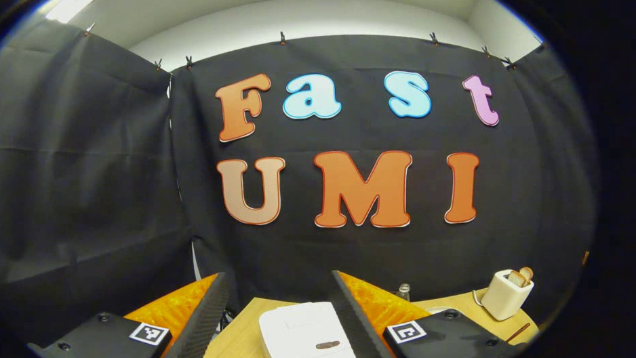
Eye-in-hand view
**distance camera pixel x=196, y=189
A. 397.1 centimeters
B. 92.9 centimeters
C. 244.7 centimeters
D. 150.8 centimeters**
B

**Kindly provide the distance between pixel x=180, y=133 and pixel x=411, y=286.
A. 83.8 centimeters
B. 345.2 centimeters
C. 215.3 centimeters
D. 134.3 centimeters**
D

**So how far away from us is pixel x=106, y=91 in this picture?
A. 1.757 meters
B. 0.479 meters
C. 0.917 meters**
B

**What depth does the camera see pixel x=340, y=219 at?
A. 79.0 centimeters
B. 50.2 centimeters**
A

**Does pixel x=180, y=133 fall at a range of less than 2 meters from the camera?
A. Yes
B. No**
A

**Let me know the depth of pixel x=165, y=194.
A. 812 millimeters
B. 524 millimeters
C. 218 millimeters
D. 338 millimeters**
A

